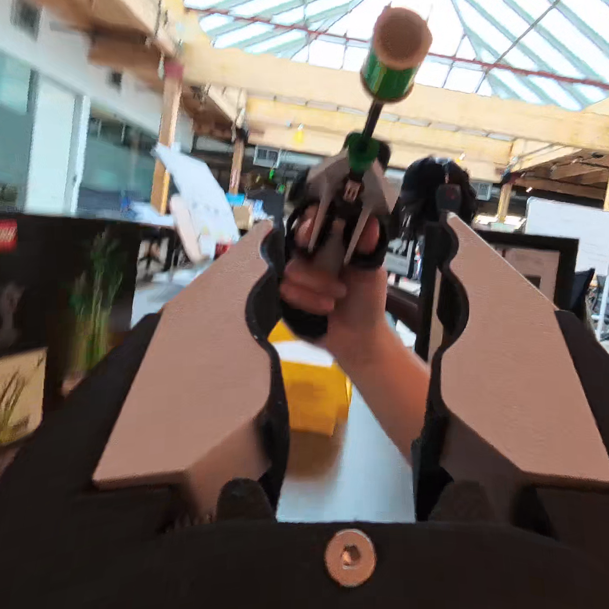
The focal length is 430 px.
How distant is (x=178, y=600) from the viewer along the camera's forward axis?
5.3 centimetres

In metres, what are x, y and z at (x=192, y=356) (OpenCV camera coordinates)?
(-0.020, 0.009, 0.087)

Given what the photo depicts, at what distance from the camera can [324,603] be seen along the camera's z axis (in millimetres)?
51

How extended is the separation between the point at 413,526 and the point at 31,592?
4.6 cm

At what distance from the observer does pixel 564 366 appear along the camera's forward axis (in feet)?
0.25

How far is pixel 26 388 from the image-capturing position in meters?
0.50

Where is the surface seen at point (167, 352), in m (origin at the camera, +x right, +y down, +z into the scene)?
(-0.025, 0.008, 0.089)

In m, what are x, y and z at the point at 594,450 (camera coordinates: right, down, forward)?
(0.044, 0.022, 0.063)

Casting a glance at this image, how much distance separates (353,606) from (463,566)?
0.043 ft

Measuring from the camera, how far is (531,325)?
0.274ft

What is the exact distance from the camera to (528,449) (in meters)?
0.06

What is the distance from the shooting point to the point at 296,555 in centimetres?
5.5

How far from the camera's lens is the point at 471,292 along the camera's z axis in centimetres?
9.3

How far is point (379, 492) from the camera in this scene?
20.39 inches
